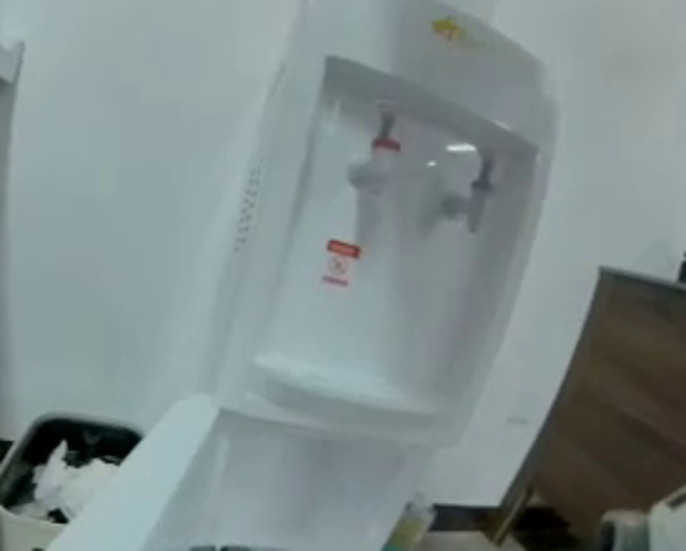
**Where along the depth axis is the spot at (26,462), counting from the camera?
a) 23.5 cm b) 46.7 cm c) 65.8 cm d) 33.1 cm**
d) 33.1 cm

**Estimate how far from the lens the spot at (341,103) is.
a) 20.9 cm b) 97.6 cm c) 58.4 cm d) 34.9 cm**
d) 34.9 cm

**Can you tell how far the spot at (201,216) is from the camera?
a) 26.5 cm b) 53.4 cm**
b) 53.4 cm

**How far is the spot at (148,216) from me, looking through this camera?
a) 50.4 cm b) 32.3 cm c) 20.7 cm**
a) 50.4 cm

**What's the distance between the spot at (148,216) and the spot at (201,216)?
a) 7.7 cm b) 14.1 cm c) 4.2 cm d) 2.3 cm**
a) 7.7 cm

